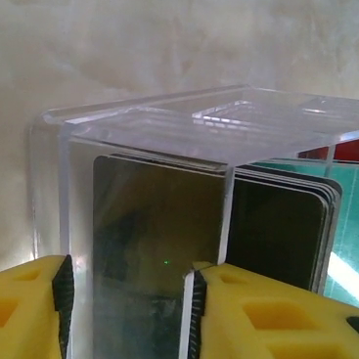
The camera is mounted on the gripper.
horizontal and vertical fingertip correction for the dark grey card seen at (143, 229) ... 0.3 cm to the right / 0.7 cm up
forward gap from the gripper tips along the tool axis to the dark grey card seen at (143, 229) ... 0.9 cm
